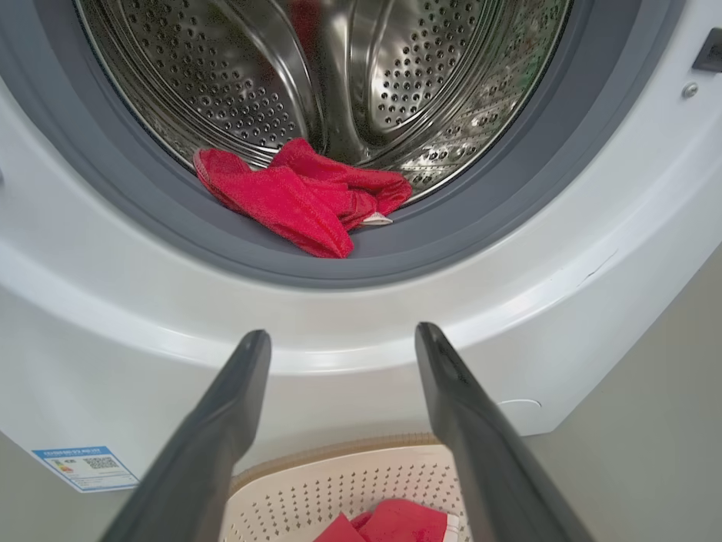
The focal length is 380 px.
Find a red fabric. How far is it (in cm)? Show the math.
Position in the image: (308, 197)
Edge pixels: (195, 156), (365, 217)
Size in the image = √((365 − 195)² + (217 − 156)²) = 181 px
Actual size ≈ 13.5 cm
Distance from the camera = focal length × actual size / size in the image = 380 × 13.5 / 181 = 28.3 cm
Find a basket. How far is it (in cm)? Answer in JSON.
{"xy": [294, 491], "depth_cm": 34.9}
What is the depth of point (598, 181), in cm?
24.5
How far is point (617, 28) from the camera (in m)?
0.193
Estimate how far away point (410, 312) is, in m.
0.305
